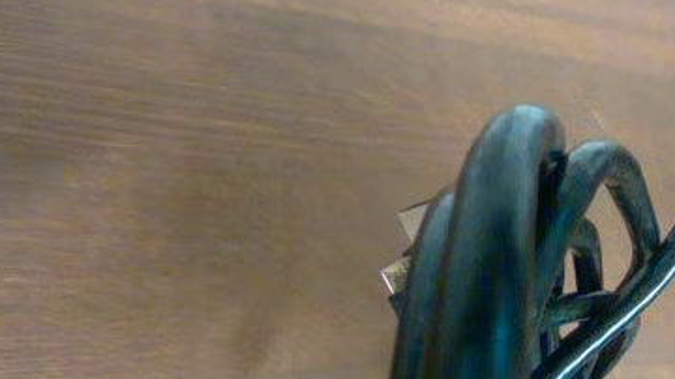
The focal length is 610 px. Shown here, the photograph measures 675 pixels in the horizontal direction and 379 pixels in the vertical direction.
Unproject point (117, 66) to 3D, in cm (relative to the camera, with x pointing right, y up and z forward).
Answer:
(-12.2, 6.8, 37.3)

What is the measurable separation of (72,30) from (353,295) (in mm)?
217

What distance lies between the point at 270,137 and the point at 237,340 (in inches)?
4.81

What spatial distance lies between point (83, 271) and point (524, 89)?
312 millimetres

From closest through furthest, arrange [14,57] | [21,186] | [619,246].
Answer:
1. [21,186]
2. [14,57]
3. [619,246]

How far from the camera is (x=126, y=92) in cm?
36.9

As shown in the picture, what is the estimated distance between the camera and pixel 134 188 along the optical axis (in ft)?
1.150

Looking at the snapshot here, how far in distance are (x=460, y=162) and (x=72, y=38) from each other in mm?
241

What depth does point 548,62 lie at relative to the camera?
0.457 metres

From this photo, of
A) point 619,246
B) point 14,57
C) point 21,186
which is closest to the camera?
point 21,186

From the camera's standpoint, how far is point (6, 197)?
0.333 meters

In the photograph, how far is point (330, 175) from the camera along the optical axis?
0.381m

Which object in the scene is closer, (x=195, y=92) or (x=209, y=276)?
(x=209, y=276)

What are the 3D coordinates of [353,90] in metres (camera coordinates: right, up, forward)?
(0.012, 0.063, 0.406)

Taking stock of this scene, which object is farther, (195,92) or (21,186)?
(195,92)

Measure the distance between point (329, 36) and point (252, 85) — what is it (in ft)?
0.214

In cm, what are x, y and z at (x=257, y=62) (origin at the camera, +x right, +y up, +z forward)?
(-4.7, 7.7, 39.6)

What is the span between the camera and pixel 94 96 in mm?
363

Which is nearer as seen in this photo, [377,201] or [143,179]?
[143,179]

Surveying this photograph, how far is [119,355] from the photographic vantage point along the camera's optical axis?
0.318m

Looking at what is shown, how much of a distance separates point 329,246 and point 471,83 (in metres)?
0.163

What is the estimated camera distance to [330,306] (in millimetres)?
352

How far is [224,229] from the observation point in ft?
1.161
